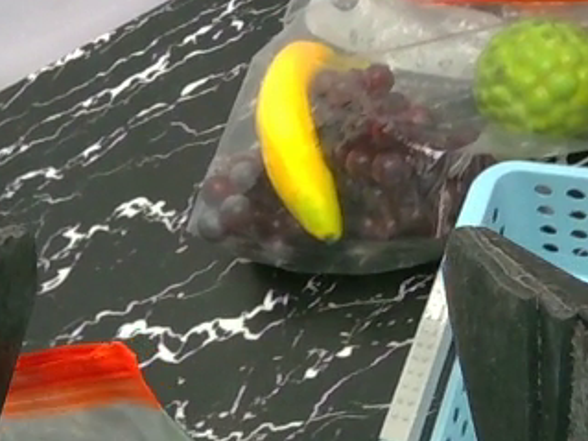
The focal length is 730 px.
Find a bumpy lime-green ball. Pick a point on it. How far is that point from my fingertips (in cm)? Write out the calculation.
Where the fingertips would meet: pixel (240, 238), depth ≈ 14.9 cm
Bumpy lime-green ball: pixel (542, 71), depth ≈ 39.1 cm
Forward = object depth − fingertip depth = 39.1 − 14.9 = 24.2 cm
Right of the fingertips ≈ 15.0 cm
Down from the fingertips ≈ -6.3 cm
Distance = √(forward² + right² + down²) = √(24.2² + 15.0² + (-6.3)²) = 29.2 cm
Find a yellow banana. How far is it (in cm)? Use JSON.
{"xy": [301, 178], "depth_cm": 39.8}
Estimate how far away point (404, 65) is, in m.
0.42
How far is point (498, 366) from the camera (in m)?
0.11
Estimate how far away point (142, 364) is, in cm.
44.9
